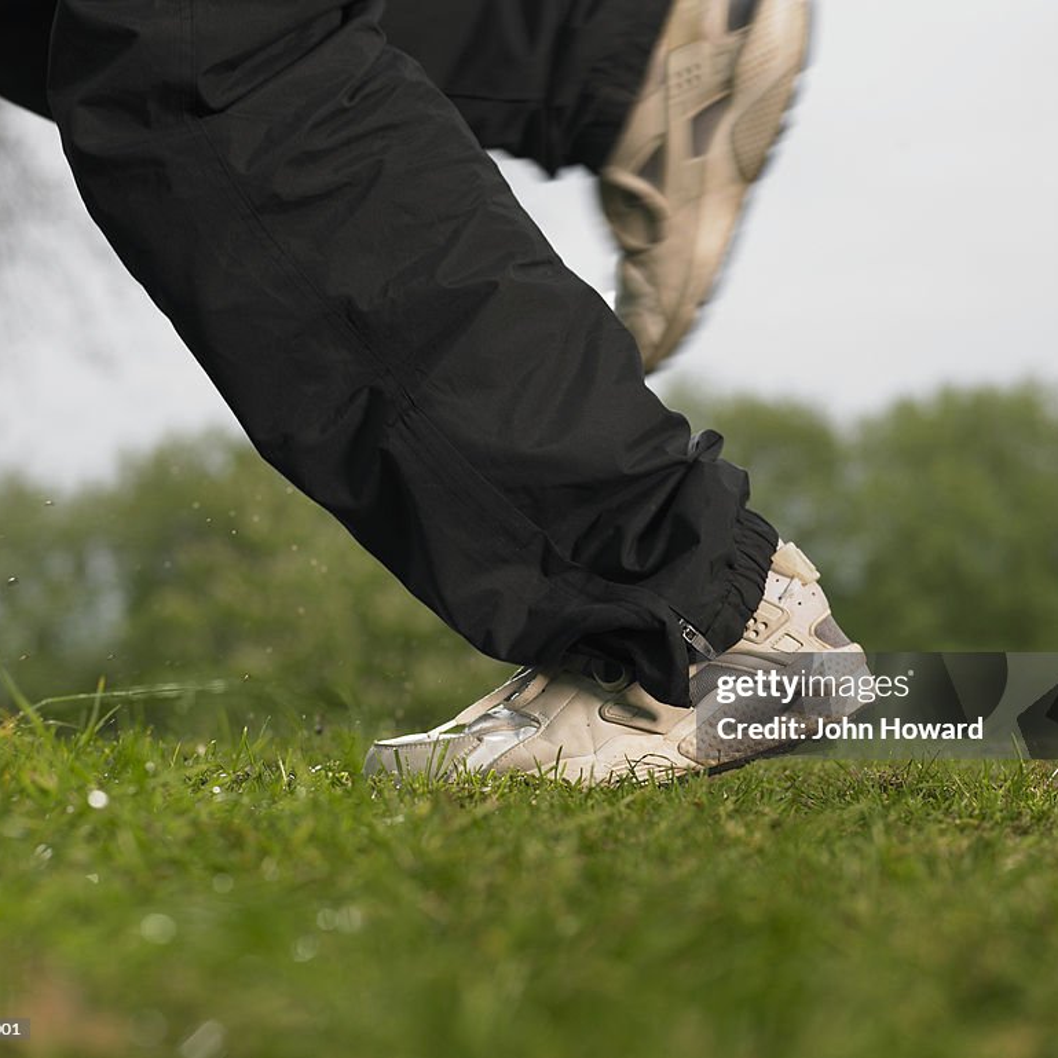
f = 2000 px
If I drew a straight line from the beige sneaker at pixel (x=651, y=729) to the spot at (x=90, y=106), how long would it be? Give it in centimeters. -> 45.0 centimetres
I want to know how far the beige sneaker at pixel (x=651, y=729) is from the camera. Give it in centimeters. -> 111.2 centimetres
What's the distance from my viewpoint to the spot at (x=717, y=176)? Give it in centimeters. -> 128.6 centimetres
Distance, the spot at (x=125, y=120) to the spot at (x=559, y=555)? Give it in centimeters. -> 32.1 centimetres
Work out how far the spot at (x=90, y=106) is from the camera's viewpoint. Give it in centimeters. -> 103.8 centimetres
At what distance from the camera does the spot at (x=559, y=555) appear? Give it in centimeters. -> 106.3 centimetres
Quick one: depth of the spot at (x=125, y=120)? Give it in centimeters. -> 103.9 centimetres
